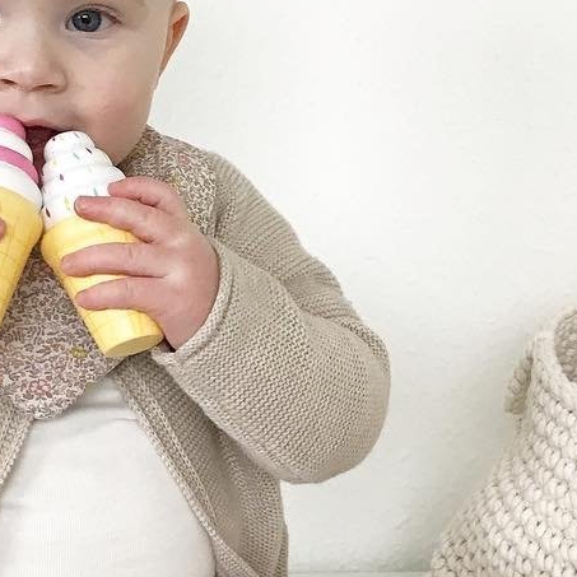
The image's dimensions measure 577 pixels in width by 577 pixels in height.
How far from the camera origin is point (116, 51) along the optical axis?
30.8 inches

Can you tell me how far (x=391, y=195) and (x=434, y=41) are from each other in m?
0.14

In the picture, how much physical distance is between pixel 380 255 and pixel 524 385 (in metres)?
0.20

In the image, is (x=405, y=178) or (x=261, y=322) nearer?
(x=261, y=322)

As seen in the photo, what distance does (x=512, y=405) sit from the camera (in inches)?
44.1

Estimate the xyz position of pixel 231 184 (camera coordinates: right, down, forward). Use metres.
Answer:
(-0.04, -0.07, 0.92)

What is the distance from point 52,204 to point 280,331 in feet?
0.47

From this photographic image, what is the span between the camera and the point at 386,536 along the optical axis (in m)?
1.29

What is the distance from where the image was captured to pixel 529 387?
1.07 metres

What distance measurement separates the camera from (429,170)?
4.03 feet

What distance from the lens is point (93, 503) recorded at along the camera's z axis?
812 millimetres

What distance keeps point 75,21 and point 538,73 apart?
0.55m

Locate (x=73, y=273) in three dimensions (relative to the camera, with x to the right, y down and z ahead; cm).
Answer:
(-11, -1, 73)

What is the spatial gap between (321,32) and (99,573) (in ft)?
1.83

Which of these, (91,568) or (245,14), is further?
(245,14)

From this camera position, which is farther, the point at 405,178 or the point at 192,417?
the point at 405,178

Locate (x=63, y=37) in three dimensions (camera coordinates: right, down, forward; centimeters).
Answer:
(-12, -14, 77)

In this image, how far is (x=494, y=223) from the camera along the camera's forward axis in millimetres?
1242

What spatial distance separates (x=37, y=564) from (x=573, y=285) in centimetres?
62

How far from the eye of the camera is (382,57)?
47.4 inches

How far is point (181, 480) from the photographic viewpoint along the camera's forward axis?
834mm
